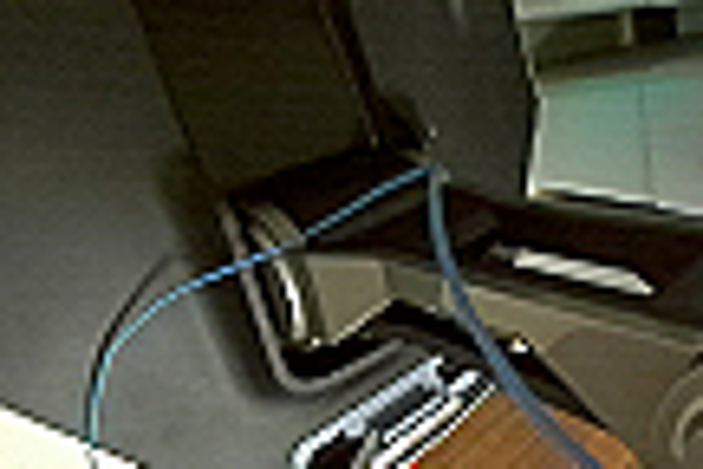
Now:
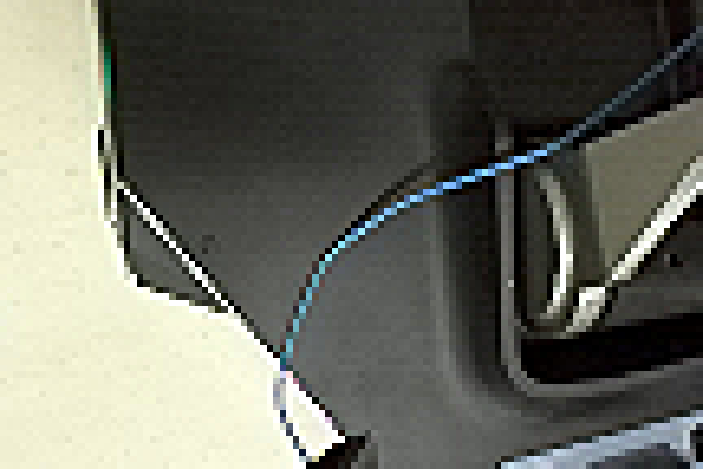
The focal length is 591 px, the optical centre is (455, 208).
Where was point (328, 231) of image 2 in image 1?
[98, 325]
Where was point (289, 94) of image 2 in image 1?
[25, 225]
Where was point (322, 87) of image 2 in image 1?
[56, 211]
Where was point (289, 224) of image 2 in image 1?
[60, 332]
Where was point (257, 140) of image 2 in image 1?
[5, 272]
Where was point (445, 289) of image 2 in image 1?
[215, 339]
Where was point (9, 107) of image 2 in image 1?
out of view
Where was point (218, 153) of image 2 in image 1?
out of view
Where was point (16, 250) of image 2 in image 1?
out of view
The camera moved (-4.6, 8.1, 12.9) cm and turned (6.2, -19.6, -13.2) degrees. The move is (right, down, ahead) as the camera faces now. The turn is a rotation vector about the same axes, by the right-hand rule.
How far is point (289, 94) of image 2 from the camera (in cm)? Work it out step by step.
Match in image 1: (25, 225)
Lens distortion: small
Corrected for the turn = (25, 225) rotated by (-6.2, 19.6, 13.2) degrees = (278, 219)
Parallax in y = 219 - 94 = 125 px
Pixels from centre = 219 - 208 = 11 px
Depth = (focal length * move down - pixels from centre * move ahead) / parallax = (591 * 8.1 - 11 * 12.9) / 125 = (4787.1 - 141.9) / 125 = 4645.2 / 125 = 37.2 cm
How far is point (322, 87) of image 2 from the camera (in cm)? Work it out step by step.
Match in image 1: (56, 211)
Lens distortion: small
Corrected for the turn = (56, 211) rotated by (-6.2, 19.6, 13.2) degrees = (303, 213)
Parallax in y = 213 - 87 = 126 px
Pixels from centre = 213 - 208 = 5 px
Depth = (focal length * move down - pixels from centre * move ahead) / parallax = (591 * 8.1 - 5 * 12.9) / 126 = (4787.1 - 64.5) / 126 = 4722.6 / 126 = 37.5 cm
